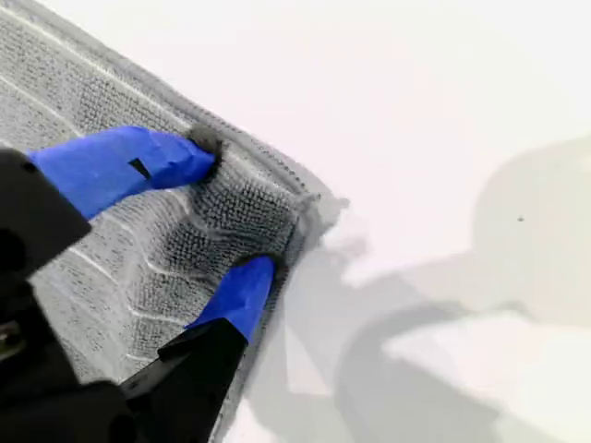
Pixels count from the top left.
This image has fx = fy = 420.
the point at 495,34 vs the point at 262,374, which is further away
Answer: point at 262,374
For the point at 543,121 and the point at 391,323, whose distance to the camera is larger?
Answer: point at 391,323
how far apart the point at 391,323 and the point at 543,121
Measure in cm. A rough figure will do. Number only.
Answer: 7
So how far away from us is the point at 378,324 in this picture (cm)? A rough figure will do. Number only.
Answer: 14
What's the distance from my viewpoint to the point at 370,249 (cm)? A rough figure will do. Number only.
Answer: 13
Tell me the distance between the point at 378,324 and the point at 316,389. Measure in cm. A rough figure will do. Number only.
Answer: 4
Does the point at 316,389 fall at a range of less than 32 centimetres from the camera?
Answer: yes
